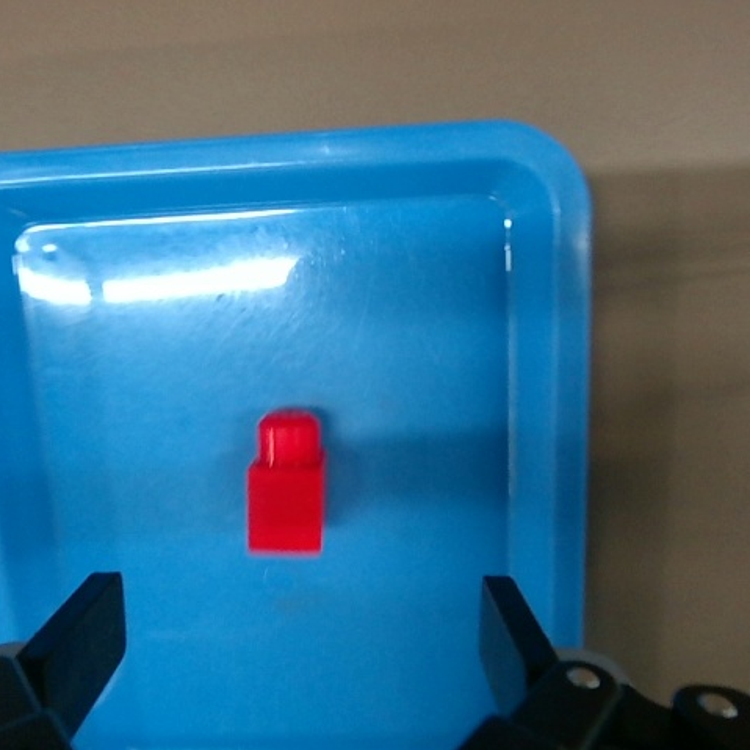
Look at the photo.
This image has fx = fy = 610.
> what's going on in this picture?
a small red block is lying in a shiny blue tray on a brownish surface, with black gripper fingers at the bottom corners.
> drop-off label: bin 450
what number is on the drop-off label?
450
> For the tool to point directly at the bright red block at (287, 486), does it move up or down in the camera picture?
Up.
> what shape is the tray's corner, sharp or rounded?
rounded
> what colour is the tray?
blue
